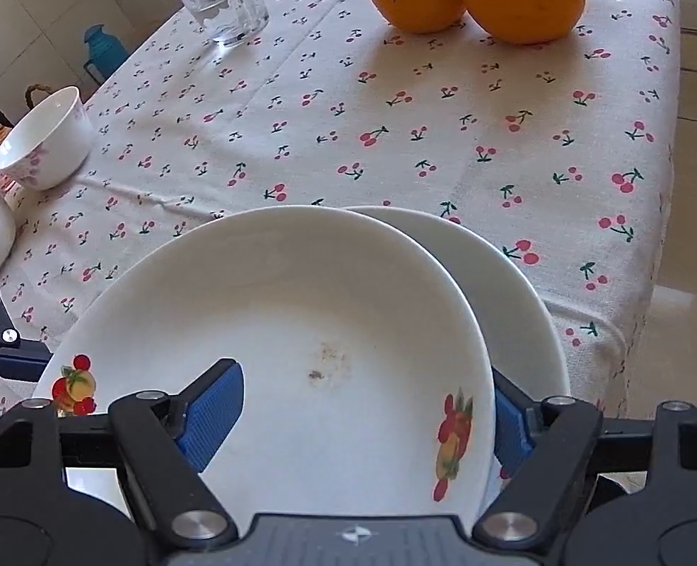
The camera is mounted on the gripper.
In this image, the depth of the surface at (662, 160) is roughly 23.5 centimeters.
The depth of the surface at (657, 267) is 22.9 centimeters.
In the real scene, the surface at (119, 426) and the surface at (657, 267) are separated by 24.3 centimeters, point to point.
Between the surface at (119, 426) and the surface at (496, 511), the one lying at greater depth is the surface at (119, 426).
